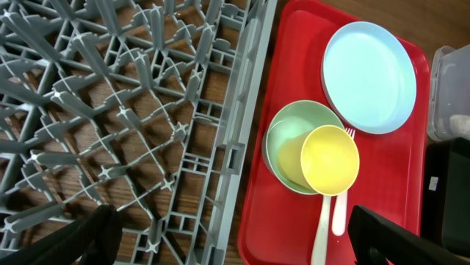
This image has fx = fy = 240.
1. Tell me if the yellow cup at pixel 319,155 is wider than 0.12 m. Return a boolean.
false
